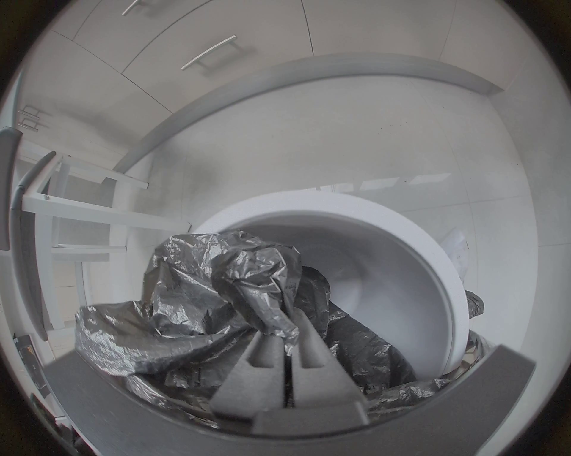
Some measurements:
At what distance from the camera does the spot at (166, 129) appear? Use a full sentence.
From the lens, the spot at (166, 129) is about 46.6 centimeters away.
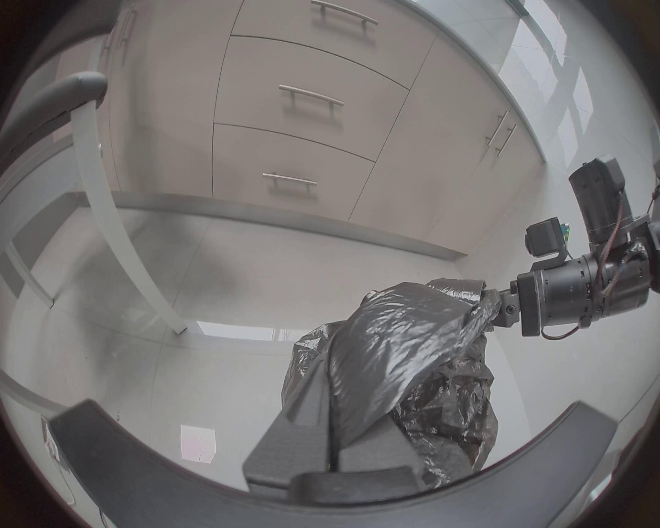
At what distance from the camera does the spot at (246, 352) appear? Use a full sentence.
From the lens, the spot at (246, 352) is about 34.0 centimeters away.
